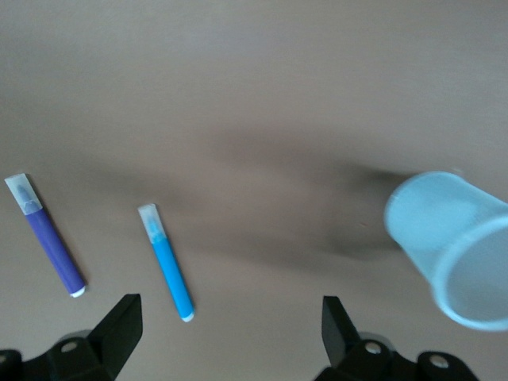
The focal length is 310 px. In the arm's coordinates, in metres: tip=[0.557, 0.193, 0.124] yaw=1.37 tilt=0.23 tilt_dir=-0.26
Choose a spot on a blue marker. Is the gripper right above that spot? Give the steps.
Blue marker: pixel (148, 213)
Where the gripper would land: (244, 209)
Offset right in the picture: about -0.088 m
Offset up in the picture: about -0.003 m
Picture right, in the arm's axes = (cos(yaw), sin(yaw)) = (cos(1.37), sin(1.37)) = (0.199, 0.980)
Picture up, in the arm's axes = (-sin(yaw), cos(yaw)) = (-0.980, 0.199)
Move = offset right * picture right + offset up * picture up = -0.088 * (0.199, 0.980) + (-0.003) * (-0.980, 0.199) = (-0.015, -0.087) m
New position = tip + move = (0.557, 0.193) + (-0.015, -0.087) = (0.542, 0.106) m
Length of the move = sqrt((-0.015)^2 + (-0.087)^2) = 0.088 m
Lined up (within 0.02 m)? 0.088 >= 0.02, so no
